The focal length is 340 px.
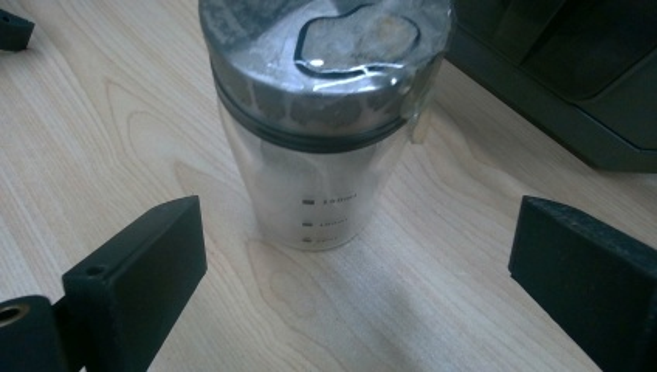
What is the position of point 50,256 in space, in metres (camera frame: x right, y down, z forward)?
(-0.125, 0.032, 0.150)

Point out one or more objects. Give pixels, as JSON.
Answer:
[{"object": "lidded jar", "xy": [326, 130]}]

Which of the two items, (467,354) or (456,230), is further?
(456,230)

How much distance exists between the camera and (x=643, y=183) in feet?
0.596

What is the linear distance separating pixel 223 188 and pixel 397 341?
107 mm

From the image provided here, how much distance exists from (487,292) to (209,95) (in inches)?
6.99

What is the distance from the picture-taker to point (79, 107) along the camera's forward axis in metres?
0.186

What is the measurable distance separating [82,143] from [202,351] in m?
0.125

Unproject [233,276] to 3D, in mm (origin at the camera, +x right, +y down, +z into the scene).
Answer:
(-42, 40, 150)

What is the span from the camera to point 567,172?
183mm

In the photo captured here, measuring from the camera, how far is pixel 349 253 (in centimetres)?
15.7

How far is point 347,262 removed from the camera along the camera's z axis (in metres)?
0.155

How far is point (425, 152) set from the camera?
183mm

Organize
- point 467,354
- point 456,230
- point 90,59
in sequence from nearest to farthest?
point 467,354 → point 456,230 → point 90,59

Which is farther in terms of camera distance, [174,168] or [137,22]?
[137,22]

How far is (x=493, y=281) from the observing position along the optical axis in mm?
154

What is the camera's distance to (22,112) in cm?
18.2

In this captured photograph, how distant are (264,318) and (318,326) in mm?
23
